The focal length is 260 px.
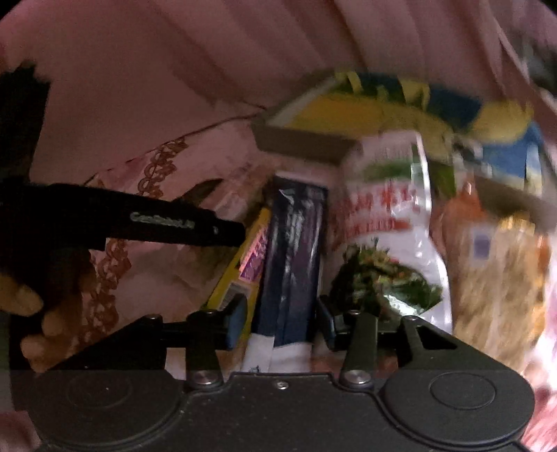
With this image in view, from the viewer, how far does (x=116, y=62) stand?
32.2cm

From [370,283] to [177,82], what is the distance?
0.471 meters

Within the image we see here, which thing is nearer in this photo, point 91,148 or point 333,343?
point 333,343

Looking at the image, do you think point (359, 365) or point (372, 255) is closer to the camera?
point (359, 365)

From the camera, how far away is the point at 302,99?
13.73 inches

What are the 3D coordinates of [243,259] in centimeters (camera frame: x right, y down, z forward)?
(-2.7, 1.3, 18.6)

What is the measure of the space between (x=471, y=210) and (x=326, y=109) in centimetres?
28.1

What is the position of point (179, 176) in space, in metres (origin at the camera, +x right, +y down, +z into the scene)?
(-0.123, -0.077, 0.291)

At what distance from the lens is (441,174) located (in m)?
0.171

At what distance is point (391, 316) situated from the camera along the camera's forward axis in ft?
0.367

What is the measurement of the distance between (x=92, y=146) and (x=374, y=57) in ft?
1.726

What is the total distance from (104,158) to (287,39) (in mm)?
362

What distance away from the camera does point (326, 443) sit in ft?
0.122

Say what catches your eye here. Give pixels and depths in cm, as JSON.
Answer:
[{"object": "dark packet", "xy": [296, 250], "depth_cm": 17.3}]

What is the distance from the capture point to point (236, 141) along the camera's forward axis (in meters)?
0.319

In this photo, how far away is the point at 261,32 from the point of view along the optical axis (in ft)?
1.053

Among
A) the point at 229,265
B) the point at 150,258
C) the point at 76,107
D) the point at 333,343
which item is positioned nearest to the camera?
the point at 333,343

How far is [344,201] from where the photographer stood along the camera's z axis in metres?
0.175
